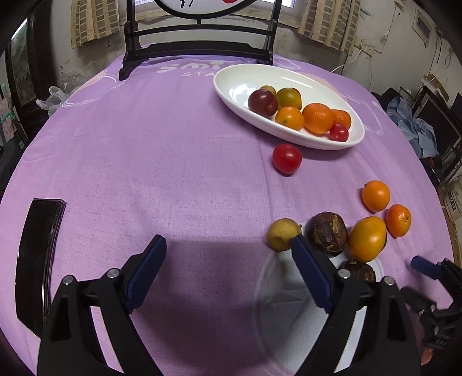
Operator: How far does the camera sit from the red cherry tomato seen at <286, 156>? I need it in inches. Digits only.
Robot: 6.4
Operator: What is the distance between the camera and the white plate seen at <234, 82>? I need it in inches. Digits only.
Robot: 10.4
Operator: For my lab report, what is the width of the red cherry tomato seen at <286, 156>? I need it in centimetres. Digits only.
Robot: 3.0
